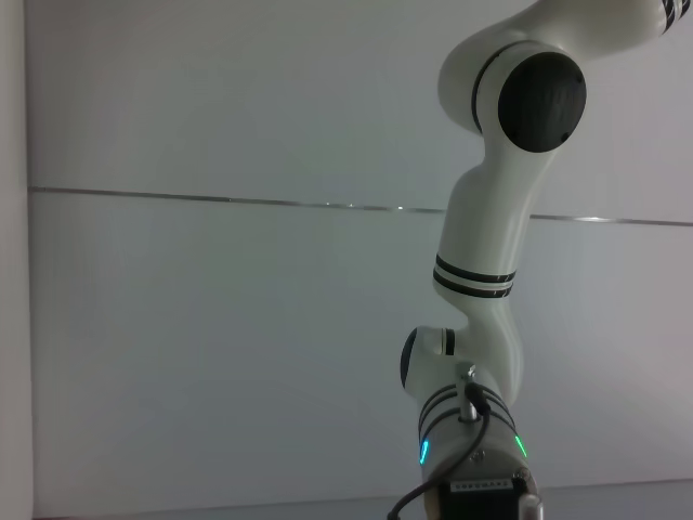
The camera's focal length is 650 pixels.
I want to know how far pixel (631, 473) is from the camera. [centimeters] Answer: Roughly 101.0 cm from the viewpoint.
is pixel (667, 247) closer than 40 cm to the camera Answer: no
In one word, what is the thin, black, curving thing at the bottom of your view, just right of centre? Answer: Cable
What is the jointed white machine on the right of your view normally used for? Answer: Moving and handling objects
Is it more than 50 cm from the camera to pixel (364, 378)? Answer: yes
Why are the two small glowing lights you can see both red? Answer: They aren't; one's blue, one's green.
Could you estimate how far the plain white wall at pixel (218, 304) is from the camera (centimeters)? Answer: Somewhere near 80.0 cm.
